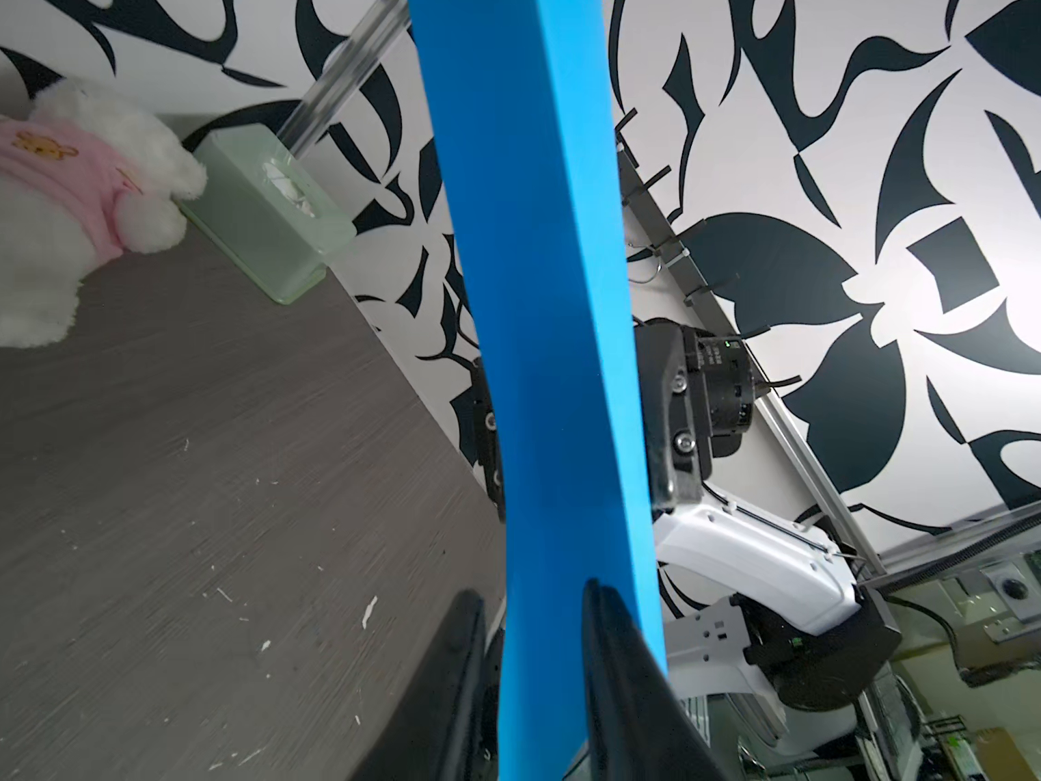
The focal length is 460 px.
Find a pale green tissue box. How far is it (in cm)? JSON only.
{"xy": [264, 209], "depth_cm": 57.0}
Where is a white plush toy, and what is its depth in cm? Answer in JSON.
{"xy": [26, 201], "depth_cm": 35.3}
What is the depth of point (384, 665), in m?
0.497
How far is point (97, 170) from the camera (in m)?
0.407
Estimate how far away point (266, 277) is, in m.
0.607
